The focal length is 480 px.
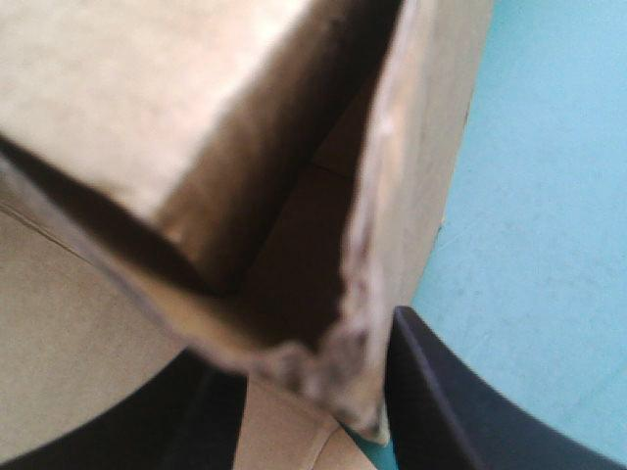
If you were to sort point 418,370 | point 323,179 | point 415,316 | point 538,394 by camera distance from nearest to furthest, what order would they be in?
1. point 418,370
2. point 415,316
3. point 538,394
4. point 323,179

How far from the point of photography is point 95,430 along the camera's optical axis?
68 mm

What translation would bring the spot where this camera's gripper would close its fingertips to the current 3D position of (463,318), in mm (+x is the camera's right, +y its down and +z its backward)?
(64, 14, -88)

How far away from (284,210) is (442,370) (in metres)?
0.153

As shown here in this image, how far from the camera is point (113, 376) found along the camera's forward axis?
214mm

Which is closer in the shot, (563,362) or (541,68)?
(563,362)

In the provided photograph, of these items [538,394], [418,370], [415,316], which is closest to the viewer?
[418,370]

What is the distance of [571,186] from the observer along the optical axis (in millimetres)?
228

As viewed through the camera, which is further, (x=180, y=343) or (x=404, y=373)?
(x=180, y=343)

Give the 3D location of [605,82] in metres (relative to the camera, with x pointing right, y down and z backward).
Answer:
(0.149, -0.066, -0.248)

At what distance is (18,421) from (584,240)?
0.853ft

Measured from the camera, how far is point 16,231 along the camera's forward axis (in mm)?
248

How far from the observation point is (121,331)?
22.1 cm

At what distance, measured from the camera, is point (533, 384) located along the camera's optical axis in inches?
7.77

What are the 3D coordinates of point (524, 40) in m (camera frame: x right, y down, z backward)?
(0.115, -0.093, -0.265)

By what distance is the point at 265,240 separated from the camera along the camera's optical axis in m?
0.230

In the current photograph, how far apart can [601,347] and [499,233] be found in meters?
0.061

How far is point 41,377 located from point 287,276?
0.384 ft

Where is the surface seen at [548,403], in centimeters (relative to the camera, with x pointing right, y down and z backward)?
(9.3, 7.6, -19.4)

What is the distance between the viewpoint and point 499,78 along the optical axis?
25.7 cm

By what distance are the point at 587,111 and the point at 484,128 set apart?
50mm

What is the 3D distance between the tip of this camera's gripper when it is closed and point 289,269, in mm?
103

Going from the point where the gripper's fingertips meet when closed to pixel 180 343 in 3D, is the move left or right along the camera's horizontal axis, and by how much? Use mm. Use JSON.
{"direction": "left", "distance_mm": 60}

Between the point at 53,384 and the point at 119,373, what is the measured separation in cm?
2.9

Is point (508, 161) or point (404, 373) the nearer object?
point (404, 373)

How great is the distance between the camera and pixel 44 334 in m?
0.224

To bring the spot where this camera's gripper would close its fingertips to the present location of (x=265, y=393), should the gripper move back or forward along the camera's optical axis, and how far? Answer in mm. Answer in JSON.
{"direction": "forward", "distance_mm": 82}
